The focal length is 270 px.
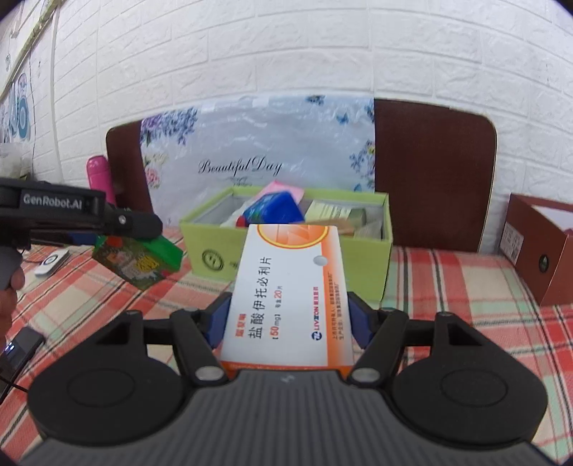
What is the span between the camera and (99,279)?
0.374 metres

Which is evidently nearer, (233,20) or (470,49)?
(470,49)

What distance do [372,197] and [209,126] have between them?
0.314 metres

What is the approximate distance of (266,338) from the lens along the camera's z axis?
115 mm

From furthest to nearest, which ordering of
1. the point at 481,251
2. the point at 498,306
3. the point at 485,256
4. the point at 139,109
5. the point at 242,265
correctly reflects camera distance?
the point at 139,109 > the point at 481,251 > the point at 485,256 > the point at 498,306 > the point at 242,265

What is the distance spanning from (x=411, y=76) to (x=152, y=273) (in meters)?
0.441

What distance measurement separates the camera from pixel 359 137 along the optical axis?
0.387 meters

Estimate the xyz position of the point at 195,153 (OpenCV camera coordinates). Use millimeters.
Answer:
(-178, -154, 481)

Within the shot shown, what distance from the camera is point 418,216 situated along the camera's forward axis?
1.331 ft

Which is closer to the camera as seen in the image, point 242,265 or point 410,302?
point 242,265

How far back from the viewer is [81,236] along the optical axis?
0.181 meters

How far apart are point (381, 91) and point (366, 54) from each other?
0.227 ft

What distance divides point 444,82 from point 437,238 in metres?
0.265

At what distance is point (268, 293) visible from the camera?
13.5 centimetres

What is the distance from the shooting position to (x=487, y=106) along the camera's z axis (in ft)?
1.019

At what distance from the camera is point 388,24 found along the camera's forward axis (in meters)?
0.308

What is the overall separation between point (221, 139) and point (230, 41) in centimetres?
19.5

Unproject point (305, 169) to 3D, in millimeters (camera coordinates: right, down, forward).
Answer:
(29, -106, 433)

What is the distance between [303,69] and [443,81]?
23.4 cm

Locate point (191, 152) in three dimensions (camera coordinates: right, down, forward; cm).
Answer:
(-18.8, -15.7, 48.3)

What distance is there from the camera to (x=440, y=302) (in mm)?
291

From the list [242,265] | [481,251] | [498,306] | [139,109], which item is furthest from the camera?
[139,109]

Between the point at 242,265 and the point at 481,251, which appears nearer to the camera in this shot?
the point at 242,265
